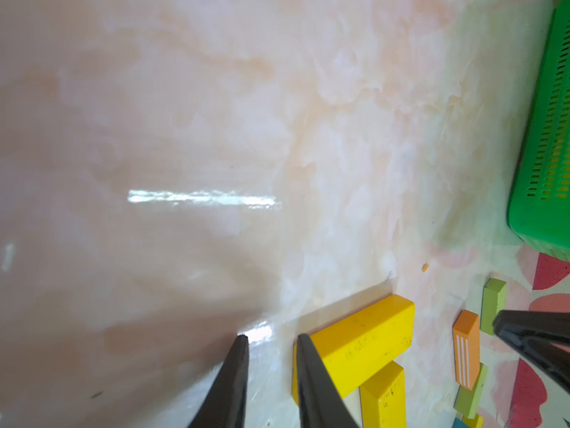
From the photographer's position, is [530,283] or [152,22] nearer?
[152,22]

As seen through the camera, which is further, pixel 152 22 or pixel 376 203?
pixel 376 203

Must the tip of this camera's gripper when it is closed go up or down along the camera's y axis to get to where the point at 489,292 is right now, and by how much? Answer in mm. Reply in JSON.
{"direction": "down", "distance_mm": 40}

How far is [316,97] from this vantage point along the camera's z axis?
0.106 m

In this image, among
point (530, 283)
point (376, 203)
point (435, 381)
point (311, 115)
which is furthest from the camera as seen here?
point (530, 283)

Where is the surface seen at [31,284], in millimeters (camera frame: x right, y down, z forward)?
(-64, 17, 58)

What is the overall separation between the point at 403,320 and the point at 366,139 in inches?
4.17

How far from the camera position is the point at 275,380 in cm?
11.4

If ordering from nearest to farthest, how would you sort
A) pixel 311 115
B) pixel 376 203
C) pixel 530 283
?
pixel 311 115
pixel 376 203
pixel 530 283

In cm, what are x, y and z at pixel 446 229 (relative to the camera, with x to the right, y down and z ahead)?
(13.9, 1.2, 21.3)

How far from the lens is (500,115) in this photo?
0.850ft

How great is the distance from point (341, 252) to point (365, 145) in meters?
0.056

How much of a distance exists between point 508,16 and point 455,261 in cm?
22.8

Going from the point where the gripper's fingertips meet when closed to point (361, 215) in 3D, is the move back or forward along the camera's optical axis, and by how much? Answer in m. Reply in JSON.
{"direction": "forward", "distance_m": 0.041}

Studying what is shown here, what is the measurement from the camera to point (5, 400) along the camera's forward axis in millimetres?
58

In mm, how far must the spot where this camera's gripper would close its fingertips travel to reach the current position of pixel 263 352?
15

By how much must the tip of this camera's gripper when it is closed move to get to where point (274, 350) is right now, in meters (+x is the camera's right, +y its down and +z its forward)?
(-0.001, 0.010, 0.015)

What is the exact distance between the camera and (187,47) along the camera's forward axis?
0.073 metres

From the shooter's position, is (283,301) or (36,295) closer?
(36,295)

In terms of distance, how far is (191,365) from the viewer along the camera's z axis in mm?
87

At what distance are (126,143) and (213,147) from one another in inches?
1.01

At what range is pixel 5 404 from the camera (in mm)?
58

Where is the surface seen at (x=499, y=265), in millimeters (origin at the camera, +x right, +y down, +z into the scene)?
(290, 65, 339)

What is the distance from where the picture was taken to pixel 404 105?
0.149m

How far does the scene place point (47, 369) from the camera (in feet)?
0.204

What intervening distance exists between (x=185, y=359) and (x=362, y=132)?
0.411 feet

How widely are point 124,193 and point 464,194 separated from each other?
0.264 metres
